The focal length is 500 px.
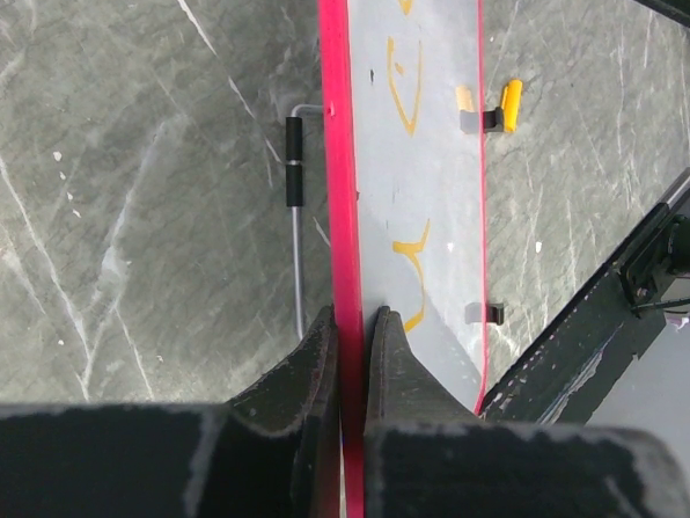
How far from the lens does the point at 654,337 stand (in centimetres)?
54.8

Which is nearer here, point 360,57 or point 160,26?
point 360,57

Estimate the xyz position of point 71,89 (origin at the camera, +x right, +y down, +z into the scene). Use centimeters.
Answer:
(-13.7, -8.5, 26.1)

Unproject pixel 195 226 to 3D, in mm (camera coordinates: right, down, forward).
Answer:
(-86, -19, 296)

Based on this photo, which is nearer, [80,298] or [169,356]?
[80,298]

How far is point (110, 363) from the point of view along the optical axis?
28.1cm

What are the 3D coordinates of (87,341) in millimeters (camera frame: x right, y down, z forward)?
(-136, 44, 274)

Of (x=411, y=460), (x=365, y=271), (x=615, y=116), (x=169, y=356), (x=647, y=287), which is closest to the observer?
(x=411, y=460)

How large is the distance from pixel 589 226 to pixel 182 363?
0.39 meters

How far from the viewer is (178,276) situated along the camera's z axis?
0.29 meters

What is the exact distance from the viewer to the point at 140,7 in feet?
0.90

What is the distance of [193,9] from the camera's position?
28.6 cm

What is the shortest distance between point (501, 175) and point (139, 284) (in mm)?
288

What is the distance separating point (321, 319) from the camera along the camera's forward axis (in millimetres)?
130

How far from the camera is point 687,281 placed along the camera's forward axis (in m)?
0.55

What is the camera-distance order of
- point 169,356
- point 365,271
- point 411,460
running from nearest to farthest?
point 411,460, point 365,271, point 169,356

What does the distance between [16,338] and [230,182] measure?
0.14 meters

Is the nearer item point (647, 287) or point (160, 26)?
point (160, 26)

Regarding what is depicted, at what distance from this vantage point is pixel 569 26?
0.44 meters

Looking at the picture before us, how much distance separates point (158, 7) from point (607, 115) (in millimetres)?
412

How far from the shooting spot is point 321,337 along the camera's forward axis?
11.5 centimetres

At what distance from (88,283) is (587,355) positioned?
0.44m

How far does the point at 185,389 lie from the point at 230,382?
2.7 centimetres
